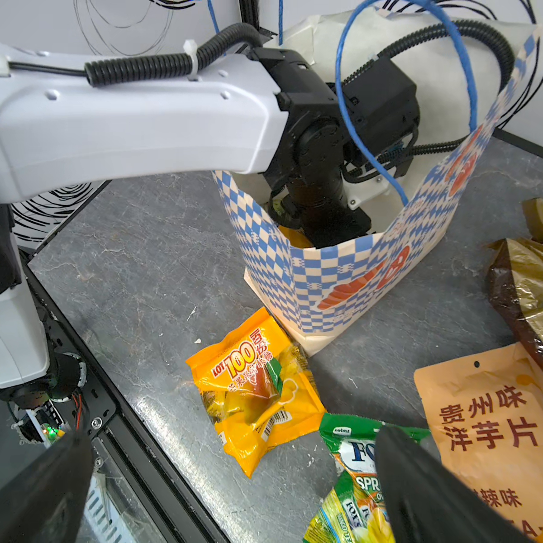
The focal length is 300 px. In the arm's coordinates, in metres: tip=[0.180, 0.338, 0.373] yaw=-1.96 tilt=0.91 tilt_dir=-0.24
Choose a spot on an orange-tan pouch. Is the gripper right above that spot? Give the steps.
Orange-tan pouch: pixel (252, 374)
Where the gripper would land: (276, 424)
Gap right in the image ≈ -0.027 m
Gap up in the image ≈ 0.054 m
Image right, in the arm's axes = (cos(yaw), sin(yaw)) = (cos(-1.96), sin(-1.96)) = (-0.379, -0.925)
Image up, in the arm's axes = (-sin(yaw), cos(yaw)) = (0.925, -0.379)
Move = gap right × image right + gap up × image up = -0.027 × (-0.379, -0.925) + 0.054 × (0.925, -0.379) = (0.060, 0.005) m
New position = tip + move = (0.180, 0.338) + (0.060, 0.005) = (0.240, 0.343) m
Distance to move = √(0.060² + 0.005²) = 0.060 m
Lined up (within 0.02 m)? 0.060 ≥ 0.02, so no
